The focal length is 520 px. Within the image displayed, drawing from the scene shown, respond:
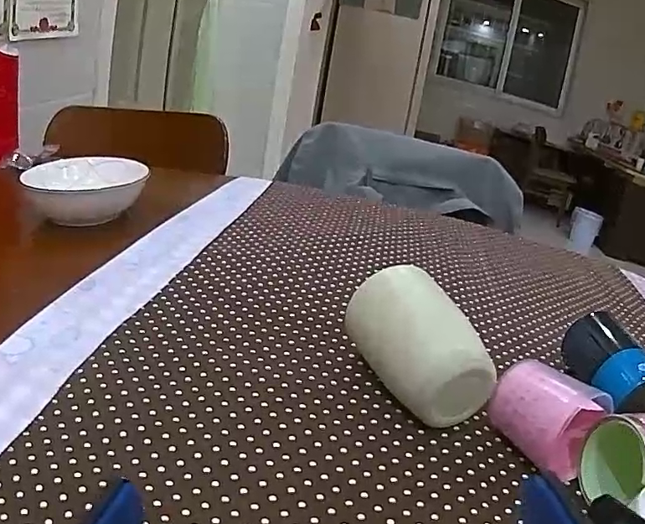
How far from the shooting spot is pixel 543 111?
184.80 inches

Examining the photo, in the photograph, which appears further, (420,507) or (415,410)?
(415,410)

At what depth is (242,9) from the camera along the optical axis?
7.277 feet

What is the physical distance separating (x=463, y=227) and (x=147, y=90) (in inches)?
77.72

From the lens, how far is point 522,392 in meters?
0.311

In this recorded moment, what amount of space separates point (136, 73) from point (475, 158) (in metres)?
1.812

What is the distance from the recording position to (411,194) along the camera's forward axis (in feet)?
3.460

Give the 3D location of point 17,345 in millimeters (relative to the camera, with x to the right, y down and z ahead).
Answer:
(-230, 55, 336)

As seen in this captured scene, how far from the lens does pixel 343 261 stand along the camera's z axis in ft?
1.929

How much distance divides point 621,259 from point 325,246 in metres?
3.842

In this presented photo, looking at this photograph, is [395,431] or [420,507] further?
[395,431]

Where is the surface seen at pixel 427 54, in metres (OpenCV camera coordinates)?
(0.785, -1.613, 3.683)

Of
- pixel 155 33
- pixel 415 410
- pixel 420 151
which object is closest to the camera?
pixel 415 410

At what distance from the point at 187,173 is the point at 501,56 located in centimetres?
464.9

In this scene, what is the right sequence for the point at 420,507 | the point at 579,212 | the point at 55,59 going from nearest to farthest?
the point at 420,507, the point at 55,59, the point at 579,212

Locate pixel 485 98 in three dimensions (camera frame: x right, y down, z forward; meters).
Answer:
(1.584, -1.659, 4.773)

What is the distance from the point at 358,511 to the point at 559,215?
4.545 meters

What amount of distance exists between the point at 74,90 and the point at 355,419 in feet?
4.592

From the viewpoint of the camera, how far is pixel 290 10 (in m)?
2.223

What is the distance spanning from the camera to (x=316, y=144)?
3.503 feet

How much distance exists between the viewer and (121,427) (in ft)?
0.938

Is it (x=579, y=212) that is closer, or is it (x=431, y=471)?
(x=431, y=471)

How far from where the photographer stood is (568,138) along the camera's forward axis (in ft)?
15.487
